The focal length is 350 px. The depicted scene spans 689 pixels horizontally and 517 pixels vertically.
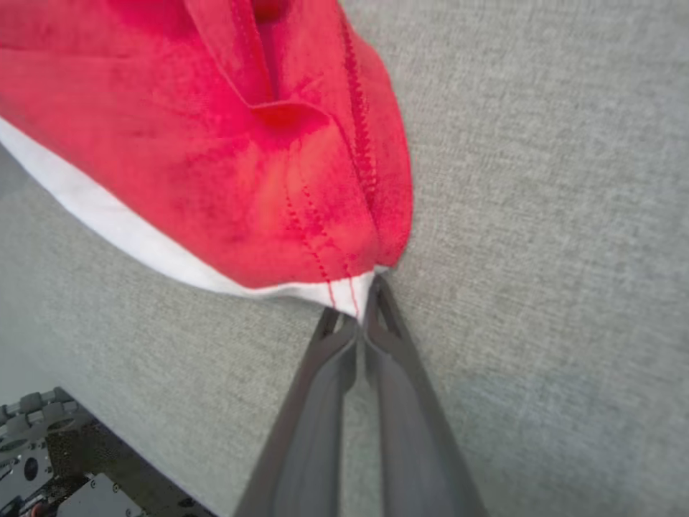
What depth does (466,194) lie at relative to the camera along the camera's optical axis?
90 mm

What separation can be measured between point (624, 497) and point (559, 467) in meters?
0.012

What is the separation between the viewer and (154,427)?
5.13 inches

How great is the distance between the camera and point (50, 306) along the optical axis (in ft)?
0.543

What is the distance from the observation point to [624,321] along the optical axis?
2.84 inches

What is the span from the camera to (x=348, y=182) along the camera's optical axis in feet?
0.299

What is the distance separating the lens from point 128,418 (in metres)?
0.137

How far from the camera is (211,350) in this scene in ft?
0.387

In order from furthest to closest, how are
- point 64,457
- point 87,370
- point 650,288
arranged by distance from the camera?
point 64,457 > point 87,370 > point 650,288

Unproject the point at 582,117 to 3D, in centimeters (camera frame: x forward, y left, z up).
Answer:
(8.2, -5.6, 3.4)

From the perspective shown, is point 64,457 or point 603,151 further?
point 64,457

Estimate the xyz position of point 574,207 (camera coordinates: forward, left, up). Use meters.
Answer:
(0.079, -0.052, 0.012)

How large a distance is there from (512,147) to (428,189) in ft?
0.074

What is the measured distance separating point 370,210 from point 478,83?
0.147ft

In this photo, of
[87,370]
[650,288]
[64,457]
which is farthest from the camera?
[64,457]

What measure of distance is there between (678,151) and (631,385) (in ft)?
0.168

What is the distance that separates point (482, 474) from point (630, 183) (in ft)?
0.239

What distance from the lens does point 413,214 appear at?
0.310ft

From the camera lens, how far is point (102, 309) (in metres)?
0.147

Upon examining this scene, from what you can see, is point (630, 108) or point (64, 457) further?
point (64, 457)

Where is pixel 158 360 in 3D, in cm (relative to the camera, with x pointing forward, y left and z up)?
(13.0, 6.8, -3.8)

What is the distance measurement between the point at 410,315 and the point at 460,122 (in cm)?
5.3
